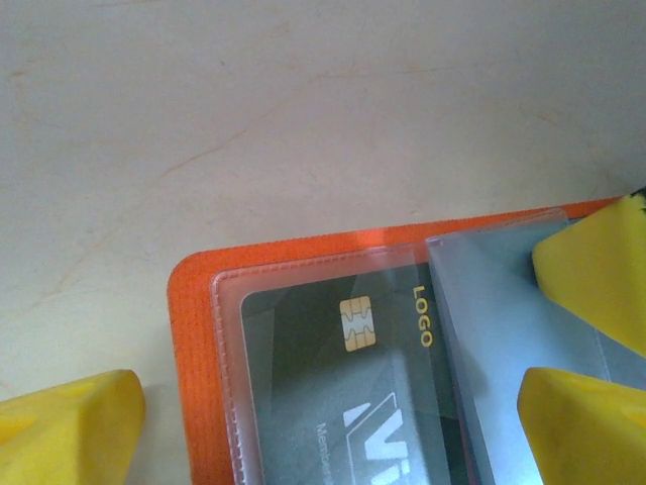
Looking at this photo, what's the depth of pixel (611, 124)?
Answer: 0.125 m
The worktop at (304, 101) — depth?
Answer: 0.112 m
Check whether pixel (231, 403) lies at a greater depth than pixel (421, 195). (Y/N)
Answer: N
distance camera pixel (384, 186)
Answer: 0.114 m
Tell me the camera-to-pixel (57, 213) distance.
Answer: 0.101 m
